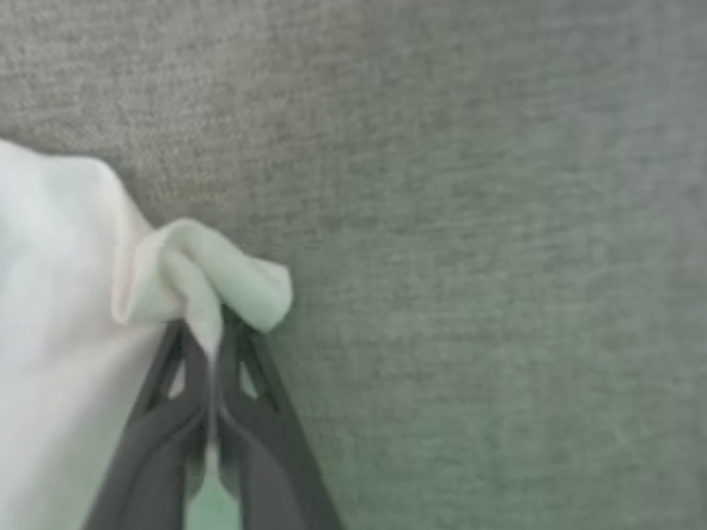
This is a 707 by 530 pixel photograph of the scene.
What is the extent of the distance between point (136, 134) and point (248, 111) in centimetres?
1.7

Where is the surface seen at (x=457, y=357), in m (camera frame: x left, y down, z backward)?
(-0.016, 0.014, -0.097)

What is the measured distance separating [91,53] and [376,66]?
4.1cm

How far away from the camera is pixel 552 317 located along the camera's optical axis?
0.320 feet

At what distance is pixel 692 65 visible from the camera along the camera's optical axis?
0.093 m

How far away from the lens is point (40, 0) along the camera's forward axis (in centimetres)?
7.6

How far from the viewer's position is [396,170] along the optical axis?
8.9cm

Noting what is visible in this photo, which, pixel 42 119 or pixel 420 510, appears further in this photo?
pixel 420 510

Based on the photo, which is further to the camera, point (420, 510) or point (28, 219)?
point (420, 510)

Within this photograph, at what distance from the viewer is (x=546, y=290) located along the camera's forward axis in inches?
3.80

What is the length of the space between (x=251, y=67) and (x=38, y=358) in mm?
56

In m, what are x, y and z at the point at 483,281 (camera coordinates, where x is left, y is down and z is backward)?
(-0.019, 0.003, -0.095)

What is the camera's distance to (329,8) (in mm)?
83

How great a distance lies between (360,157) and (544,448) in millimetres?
56

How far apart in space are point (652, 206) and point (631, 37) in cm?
2.4

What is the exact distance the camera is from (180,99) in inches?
3.22

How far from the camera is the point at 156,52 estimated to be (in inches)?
3.15

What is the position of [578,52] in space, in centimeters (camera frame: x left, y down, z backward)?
(-3.0, -2.9, -9.0)

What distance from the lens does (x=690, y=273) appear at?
99 millimetres
